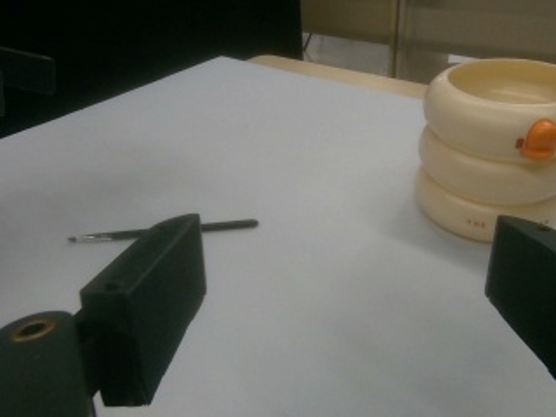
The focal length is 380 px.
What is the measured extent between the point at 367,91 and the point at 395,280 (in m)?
0.31

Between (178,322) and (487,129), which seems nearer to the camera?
(178,322)

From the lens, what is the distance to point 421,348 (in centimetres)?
19.9

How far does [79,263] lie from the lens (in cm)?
28.5

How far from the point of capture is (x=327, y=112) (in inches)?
17.24

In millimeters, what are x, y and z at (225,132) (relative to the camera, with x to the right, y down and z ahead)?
(-57, -83, 420)

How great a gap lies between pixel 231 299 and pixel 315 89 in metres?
0.34

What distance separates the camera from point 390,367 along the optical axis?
19.3 centimetres

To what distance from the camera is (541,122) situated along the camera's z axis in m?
0.19

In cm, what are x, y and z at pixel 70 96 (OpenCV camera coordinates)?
(-37.2, -20.2, 71.1)

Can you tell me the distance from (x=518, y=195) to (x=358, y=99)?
27.7 centimetres

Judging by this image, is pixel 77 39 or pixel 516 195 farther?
pixel 77 39

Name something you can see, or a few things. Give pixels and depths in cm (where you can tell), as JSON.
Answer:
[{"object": "holder", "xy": [506, 146], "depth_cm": 19.9}, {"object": "brush", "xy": [132, 235]}]

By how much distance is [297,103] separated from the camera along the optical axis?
46.5cm

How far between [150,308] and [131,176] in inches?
12.70

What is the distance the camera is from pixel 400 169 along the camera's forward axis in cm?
33.4

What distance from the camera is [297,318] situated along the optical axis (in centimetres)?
22.5
